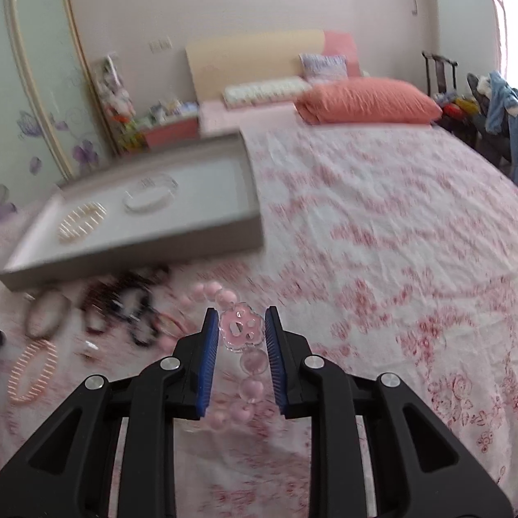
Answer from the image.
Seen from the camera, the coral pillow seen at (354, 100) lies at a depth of 90 centimetres.
